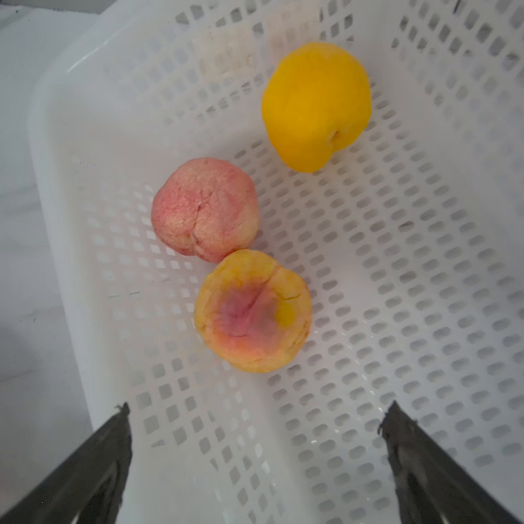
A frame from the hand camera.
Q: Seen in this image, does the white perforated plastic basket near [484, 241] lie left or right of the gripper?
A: right
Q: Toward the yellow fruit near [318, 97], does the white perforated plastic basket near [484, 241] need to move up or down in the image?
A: up
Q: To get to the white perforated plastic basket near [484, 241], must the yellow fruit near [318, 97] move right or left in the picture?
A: right
